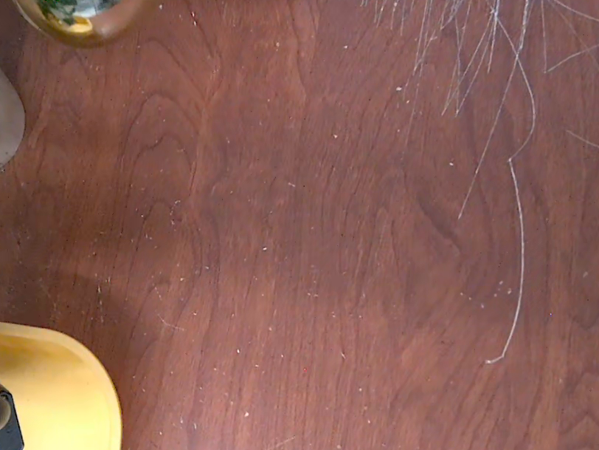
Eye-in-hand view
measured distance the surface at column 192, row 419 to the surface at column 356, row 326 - 11.2 cm.
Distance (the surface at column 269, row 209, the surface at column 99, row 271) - 11.7 cm.
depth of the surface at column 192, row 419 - 29.4 cm.
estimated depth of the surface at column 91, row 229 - 31.7 cm.
